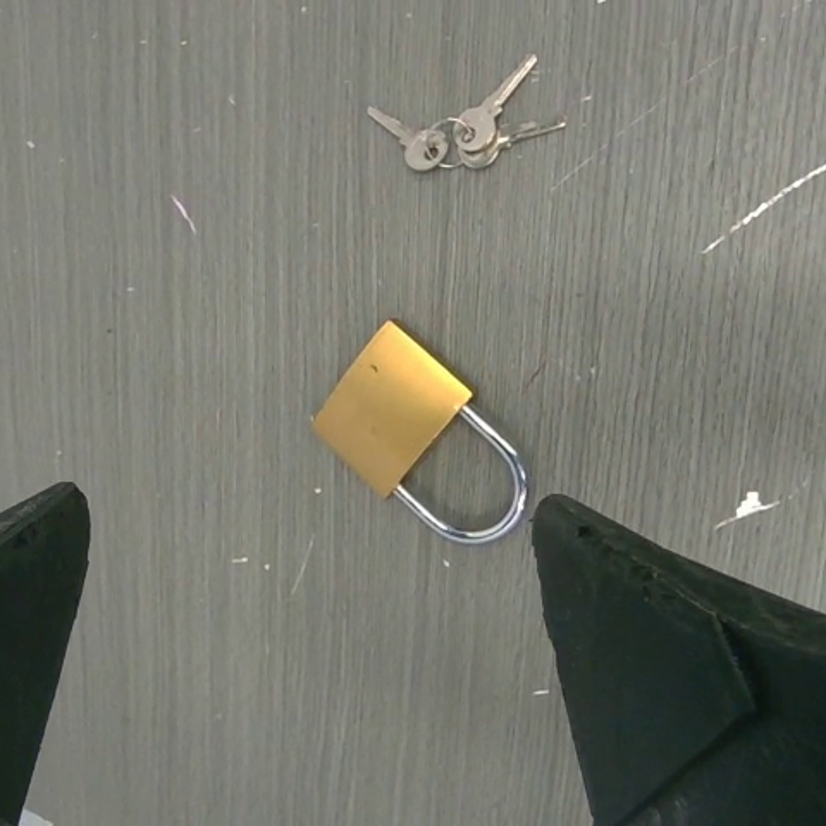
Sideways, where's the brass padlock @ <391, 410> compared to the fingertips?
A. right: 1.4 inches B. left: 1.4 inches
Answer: A
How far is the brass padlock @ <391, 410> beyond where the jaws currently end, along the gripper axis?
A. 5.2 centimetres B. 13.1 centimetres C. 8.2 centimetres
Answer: B
